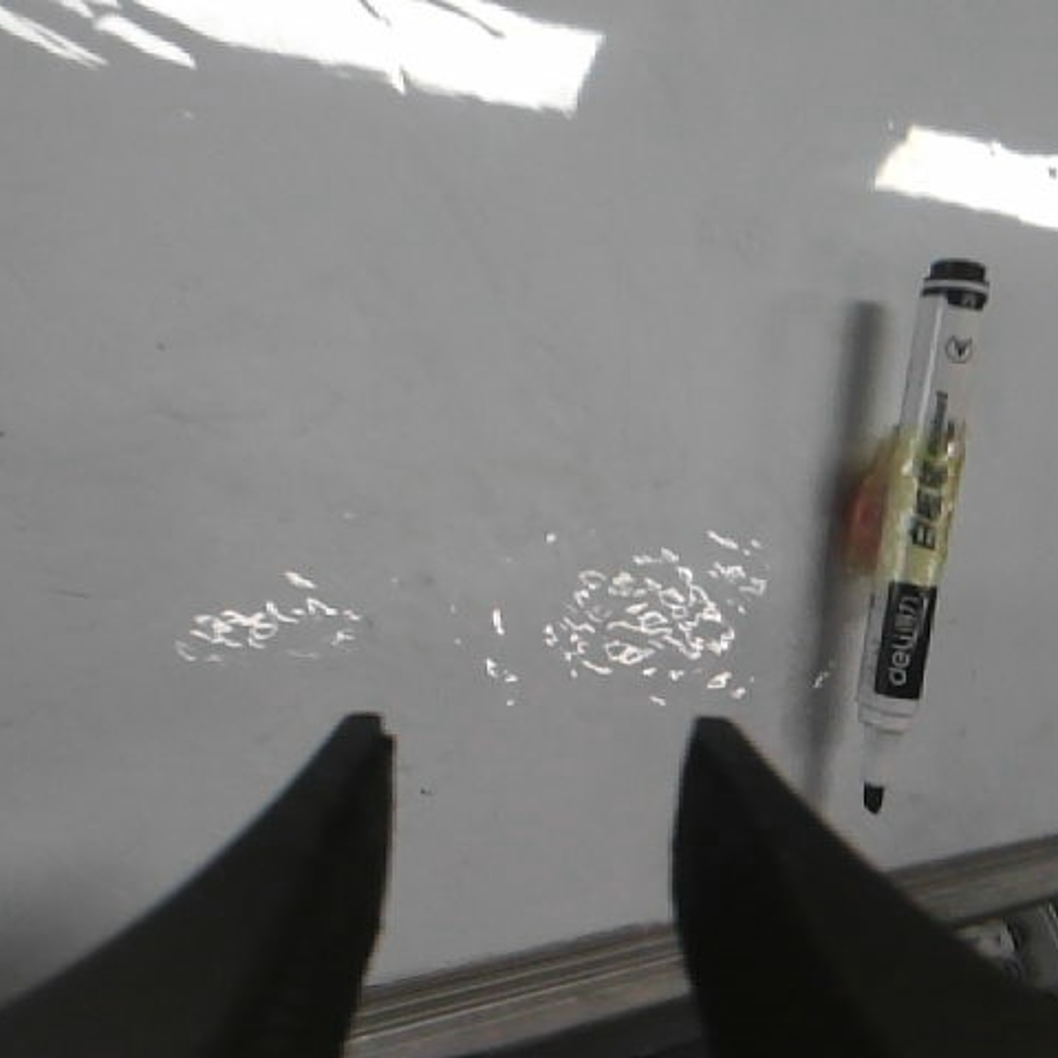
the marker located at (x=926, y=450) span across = 15 millimetres
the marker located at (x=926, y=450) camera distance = 261 millimetres
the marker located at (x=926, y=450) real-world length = 135 millimetres
